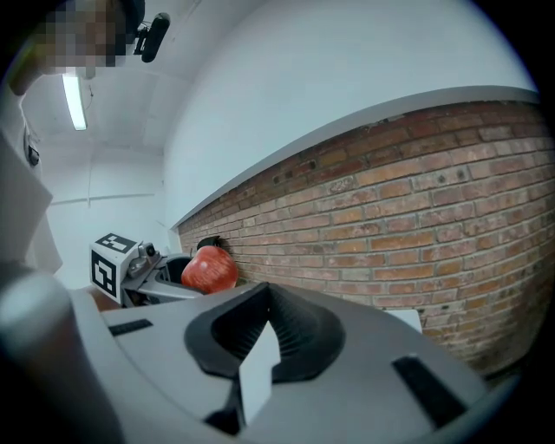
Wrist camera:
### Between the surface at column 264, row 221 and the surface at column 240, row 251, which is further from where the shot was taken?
the surface at column 240, row 251

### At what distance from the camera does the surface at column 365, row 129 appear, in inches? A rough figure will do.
~14 in

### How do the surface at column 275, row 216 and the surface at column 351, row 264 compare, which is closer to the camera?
the surface at column 351, row 264

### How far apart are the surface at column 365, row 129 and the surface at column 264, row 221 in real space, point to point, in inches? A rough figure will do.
~24 in

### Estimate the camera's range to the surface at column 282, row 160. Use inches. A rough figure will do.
~23 in

